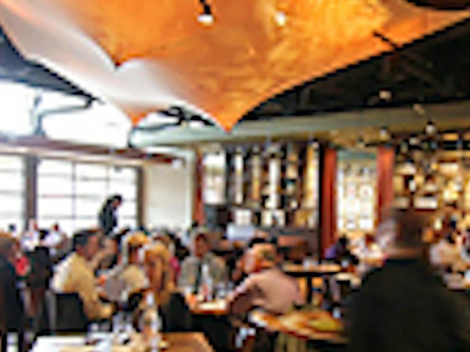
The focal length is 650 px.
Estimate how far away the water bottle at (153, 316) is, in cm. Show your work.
Edge pixels: (151, 291), (151, 348)
Physical size ≈ 32.8 cm
Size in pixels = 348 - 291 = 57 px
Distance = focal length · physical size / size in pixels = 650 · 32.8 / 57 = 374.0 cm
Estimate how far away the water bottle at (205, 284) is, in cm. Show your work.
Edge pixels: (206, 263), (206, 301)
Physical size ≈ 35.4 cm
Size in pixels = 301 - 263 = 38 px
Distance = focal length · physical size / size in pixels = 650 · 35.4 / 38 = 605.5 cm
